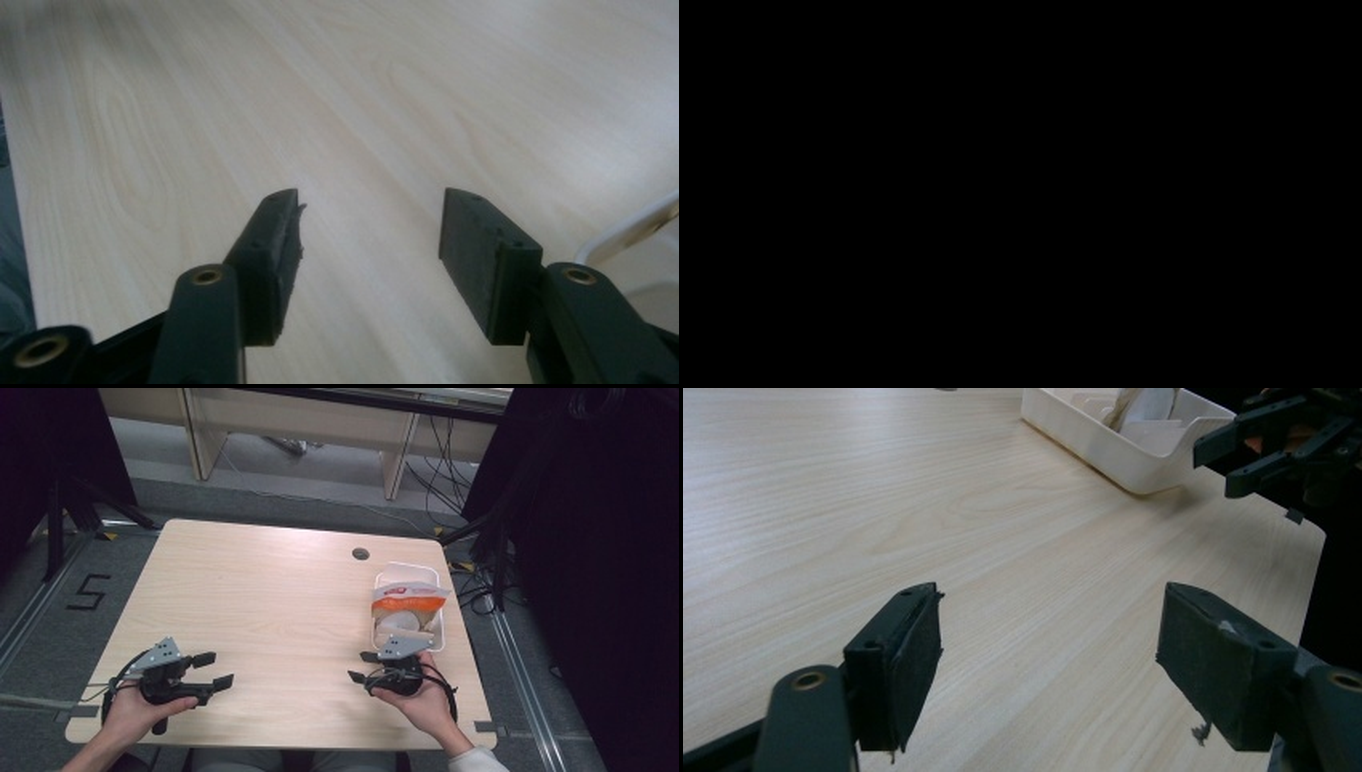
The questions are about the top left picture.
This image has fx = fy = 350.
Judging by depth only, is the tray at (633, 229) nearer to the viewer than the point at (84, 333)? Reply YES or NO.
NO
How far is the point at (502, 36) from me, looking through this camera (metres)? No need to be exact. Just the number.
0.29
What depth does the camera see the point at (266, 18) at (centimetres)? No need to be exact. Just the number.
30
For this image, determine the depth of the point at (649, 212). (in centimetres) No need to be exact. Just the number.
19
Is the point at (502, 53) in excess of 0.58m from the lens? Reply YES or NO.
NO
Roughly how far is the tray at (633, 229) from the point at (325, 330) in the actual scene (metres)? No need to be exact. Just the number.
0.17
